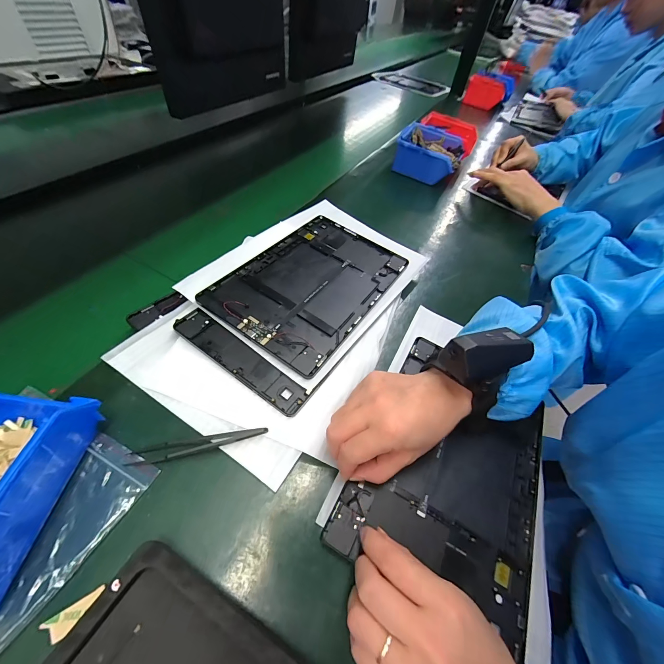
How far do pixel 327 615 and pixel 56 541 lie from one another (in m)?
0.199

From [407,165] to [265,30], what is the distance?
0.440m

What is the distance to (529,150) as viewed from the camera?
2.050ft

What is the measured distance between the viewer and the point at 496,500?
0.271 metres

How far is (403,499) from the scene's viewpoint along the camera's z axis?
258 millimetres

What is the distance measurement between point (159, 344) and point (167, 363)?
27mm

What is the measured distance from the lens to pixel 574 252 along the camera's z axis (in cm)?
47.7

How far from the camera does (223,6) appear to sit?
1.815ft

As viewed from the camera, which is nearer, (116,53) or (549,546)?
(549,546)

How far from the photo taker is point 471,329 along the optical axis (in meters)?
0.323

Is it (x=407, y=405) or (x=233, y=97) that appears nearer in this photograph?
(x=407, y=405)

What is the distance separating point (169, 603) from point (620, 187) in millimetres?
797

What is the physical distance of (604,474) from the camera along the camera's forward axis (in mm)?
224

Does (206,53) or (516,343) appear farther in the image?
(206,53)

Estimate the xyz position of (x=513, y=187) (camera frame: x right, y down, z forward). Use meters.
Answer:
(0.333, -0.265, 0.545)

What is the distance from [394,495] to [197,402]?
19.5 cm

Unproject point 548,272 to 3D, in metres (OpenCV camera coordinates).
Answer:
(0.368, -0.101, 0.504)

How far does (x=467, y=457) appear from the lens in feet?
0.948

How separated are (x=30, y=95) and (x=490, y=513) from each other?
3.717 ft

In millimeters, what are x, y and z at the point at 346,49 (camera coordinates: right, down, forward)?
(42, -845, 888)

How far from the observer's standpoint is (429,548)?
23.8 cm

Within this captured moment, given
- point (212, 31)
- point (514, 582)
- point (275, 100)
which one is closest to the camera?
point (514, 582)

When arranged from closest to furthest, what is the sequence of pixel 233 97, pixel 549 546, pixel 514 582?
1. pixel 514 582
2. pixel 549 546
3. pixel 233 97
